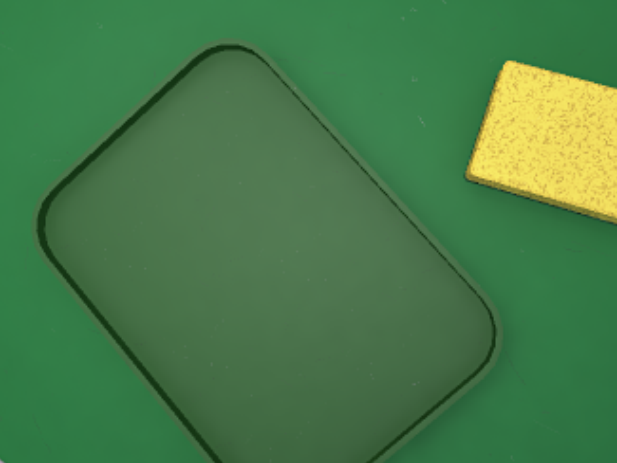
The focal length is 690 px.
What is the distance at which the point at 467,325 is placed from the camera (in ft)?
1.463

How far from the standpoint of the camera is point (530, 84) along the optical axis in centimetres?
42.4

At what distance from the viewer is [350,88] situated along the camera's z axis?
0.464 m

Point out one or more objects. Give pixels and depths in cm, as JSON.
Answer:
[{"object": "tray", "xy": [264, 283], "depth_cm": 45.8}, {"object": "sponge", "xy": [579, 147], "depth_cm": 42.0}]

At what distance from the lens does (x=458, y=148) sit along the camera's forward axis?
456mm

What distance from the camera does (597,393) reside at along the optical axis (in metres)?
0.440
